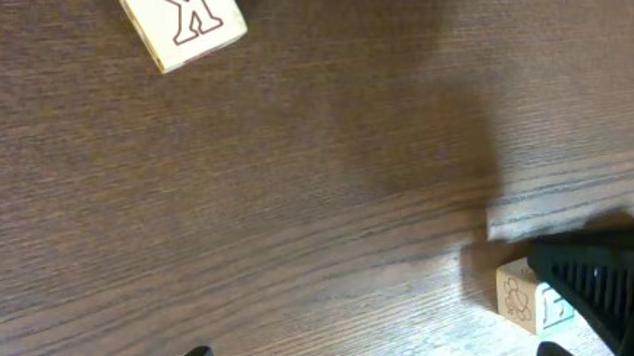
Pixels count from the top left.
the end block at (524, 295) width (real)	39 mm
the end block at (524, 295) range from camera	245 mm
